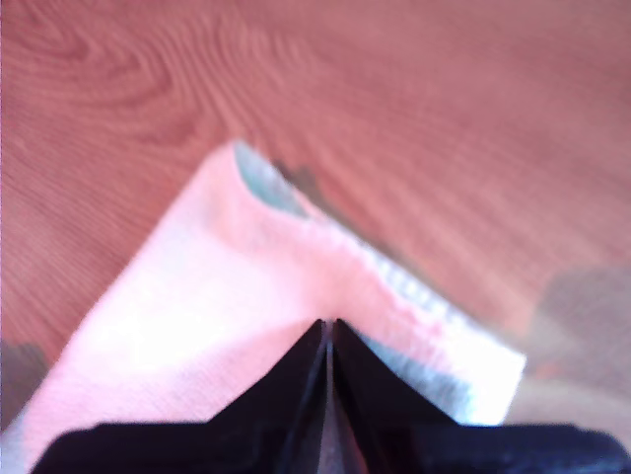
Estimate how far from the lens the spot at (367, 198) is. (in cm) 15.2 centimetres.
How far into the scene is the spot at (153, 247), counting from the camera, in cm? 17.4 centimetres.
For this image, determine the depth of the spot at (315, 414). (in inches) 4.0 inches.
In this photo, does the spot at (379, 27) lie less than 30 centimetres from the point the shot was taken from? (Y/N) Y.
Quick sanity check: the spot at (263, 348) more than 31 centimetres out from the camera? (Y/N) N.
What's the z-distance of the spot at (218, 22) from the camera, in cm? 20.0 centimetres.
